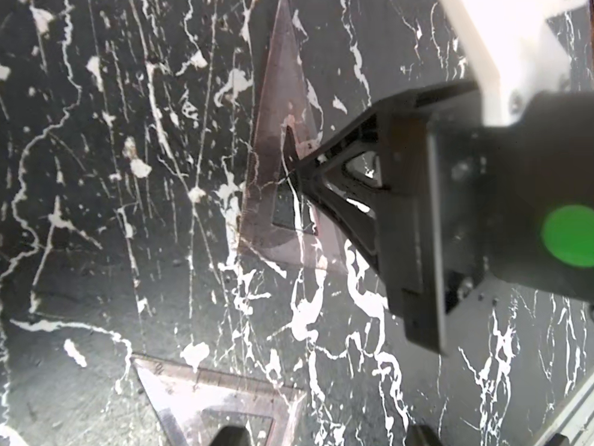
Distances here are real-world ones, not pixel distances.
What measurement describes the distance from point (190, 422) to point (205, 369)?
2.0cm

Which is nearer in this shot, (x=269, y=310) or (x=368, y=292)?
(x=269, y=310)

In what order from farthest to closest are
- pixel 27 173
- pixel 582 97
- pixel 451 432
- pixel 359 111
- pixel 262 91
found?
pixel 451 432 → pixel 359 111 → pixel 262 91 → pixel 27 173 → pixel 582 97

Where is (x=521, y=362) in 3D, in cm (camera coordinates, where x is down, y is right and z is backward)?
(11.3, 19.5, -33.3)

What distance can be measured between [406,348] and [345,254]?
0.251 feet

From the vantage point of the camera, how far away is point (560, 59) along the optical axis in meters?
0.117

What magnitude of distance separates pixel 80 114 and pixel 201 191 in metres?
0.049

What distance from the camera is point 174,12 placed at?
6.42 inches

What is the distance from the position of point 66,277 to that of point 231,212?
64mm

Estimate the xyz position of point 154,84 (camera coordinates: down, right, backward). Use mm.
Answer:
(-50, -54, -159)

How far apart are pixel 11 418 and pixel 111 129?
9.4cm

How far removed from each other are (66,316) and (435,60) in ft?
0.792

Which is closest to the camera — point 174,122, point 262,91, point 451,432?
point 174,122

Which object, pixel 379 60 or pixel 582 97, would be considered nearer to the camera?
pixel 582 97

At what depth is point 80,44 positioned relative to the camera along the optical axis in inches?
5.73

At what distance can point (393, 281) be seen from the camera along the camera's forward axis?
0.121 metres

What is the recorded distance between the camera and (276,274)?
0.191m

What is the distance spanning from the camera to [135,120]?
156mm

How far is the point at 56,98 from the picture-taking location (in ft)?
0.466

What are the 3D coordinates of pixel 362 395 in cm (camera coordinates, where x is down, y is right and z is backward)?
(9.1, 3.8, -22.5)

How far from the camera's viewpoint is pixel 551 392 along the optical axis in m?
0.370

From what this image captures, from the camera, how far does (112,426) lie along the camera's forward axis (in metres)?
0.153
